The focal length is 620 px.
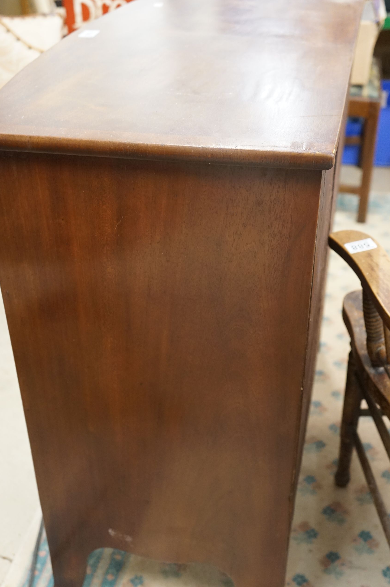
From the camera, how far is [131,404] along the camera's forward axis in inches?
39.9

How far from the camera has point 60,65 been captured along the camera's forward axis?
1.06 m

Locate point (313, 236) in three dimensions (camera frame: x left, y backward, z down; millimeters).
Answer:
(-152, -806, -73)

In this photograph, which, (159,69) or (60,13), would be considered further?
(60,13)

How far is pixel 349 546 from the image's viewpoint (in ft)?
4.59

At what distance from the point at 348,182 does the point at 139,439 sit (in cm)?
231

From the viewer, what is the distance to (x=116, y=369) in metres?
0.99

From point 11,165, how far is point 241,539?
741 mm

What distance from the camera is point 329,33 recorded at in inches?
50.4

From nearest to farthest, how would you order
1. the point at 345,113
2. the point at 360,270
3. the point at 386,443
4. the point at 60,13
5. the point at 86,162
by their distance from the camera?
1. the point at 86,162
2. the point at 360,270
3. the point at 386,443
4. the point at 345,113
5. the point at 60,13

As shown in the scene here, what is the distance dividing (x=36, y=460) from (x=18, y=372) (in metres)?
0.19

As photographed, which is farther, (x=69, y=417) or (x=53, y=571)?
(x=53, y=571)

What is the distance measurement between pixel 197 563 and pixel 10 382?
2.76ft

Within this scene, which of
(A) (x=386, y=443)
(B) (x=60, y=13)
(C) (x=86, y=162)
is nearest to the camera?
(C) (x=86, y=162)

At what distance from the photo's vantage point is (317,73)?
1.03 m

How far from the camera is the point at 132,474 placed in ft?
3.58

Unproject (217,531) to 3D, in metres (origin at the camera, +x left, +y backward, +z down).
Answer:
(-0.04, -1.11, 0.43)

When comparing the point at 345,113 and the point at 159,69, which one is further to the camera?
the point at 345,113

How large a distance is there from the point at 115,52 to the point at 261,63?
27 centimetres

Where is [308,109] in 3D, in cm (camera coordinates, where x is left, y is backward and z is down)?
(-16, -87, -25)

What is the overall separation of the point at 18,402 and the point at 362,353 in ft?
3.46

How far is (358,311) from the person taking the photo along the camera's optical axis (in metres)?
1.30

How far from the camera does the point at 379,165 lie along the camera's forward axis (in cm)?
319
